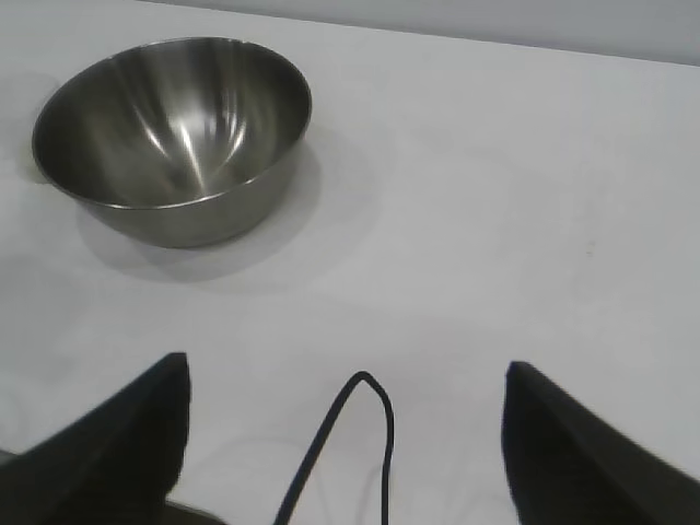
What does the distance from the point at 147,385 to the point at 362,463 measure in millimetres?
273

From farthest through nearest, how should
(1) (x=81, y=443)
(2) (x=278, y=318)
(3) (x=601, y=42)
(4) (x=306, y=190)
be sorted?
(3) (x=601, y=42), (4) (x=306, y=190), (2) (x=278, y=318), (1) (x=81, y=443)

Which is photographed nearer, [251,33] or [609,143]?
[609,143]

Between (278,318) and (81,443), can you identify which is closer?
(81,443)

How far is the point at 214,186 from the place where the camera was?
20.01 inches

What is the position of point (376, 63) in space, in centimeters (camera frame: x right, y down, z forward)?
(2.7, -21.6, 65.0)

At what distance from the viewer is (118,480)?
87mm

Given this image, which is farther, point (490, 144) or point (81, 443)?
point (490, 144)

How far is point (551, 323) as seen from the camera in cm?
41.6

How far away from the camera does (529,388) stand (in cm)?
10.7

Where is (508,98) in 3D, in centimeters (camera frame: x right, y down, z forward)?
(16.5, -16.2, 60.4)

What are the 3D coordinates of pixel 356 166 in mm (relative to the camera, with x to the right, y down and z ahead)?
(2, -80, 532)

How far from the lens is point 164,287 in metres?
0.44

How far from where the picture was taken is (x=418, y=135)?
0.56 metres

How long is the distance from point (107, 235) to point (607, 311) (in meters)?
0.40

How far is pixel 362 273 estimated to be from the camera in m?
0.45

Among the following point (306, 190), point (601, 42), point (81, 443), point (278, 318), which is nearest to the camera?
point (81, 443)

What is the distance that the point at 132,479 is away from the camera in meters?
0.09

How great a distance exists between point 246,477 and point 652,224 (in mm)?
382

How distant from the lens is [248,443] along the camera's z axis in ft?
1.17

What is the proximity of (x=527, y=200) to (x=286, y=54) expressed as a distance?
34.4 cm

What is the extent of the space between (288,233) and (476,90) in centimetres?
28.5

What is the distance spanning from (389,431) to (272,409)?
78 mm
